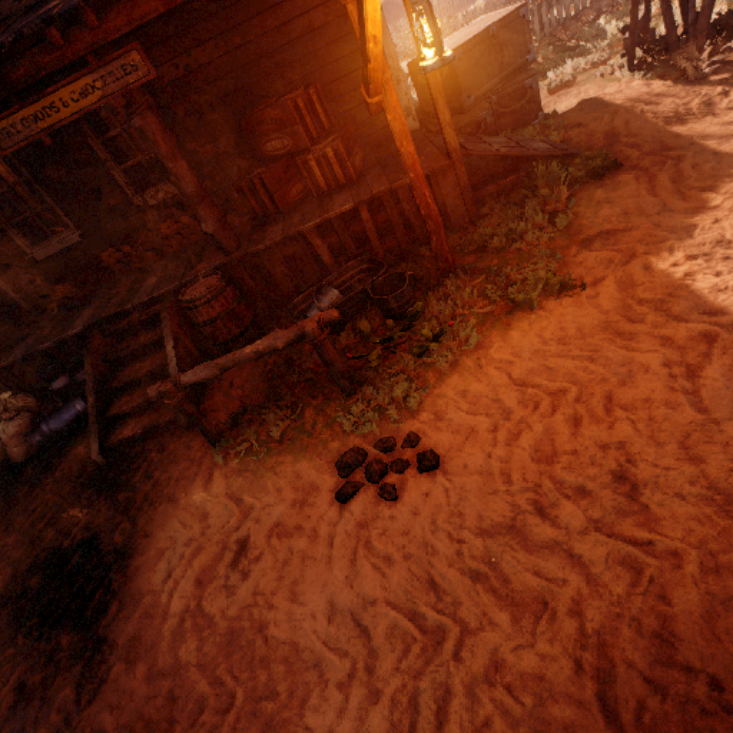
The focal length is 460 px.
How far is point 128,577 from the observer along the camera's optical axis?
410 centimetres

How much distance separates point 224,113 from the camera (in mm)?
6615

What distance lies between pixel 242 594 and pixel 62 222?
6.94 metres

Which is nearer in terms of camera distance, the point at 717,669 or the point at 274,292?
the point at 717,669

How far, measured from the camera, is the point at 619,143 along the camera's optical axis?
585 centimetres

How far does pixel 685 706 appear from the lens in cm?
211

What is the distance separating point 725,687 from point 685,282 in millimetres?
3091

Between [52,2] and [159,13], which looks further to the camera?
[52,2]

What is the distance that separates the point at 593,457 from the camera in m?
3.13

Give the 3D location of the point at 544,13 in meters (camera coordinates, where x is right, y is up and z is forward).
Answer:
(4.82, 9.53, 11.98)

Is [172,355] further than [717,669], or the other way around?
[172,355]

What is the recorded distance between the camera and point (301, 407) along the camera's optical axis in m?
4.81

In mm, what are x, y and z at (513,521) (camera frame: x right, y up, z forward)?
(981, -1031, 3049)

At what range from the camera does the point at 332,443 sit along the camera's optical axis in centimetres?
425

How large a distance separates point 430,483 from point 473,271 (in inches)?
113

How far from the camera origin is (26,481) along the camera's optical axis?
19.7 feet

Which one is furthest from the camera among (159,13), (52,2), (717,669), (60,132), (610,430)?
(60,132)

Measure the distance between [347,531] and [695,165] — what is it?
559 cm

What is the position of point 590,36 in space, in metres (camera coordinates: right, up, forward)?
(5.53, 8.13, 10.91)

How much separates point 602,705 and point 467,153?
5714 mm

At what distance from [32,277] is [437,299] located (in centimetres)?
693

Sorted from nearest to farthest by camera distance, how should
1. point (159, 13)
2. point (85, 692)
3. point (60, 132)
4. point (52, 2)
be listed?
point (85, 692) → point (159, 13) → point (52, 2) → point (60, 132)

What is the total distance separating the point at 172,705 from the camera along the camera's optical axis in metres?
3.11
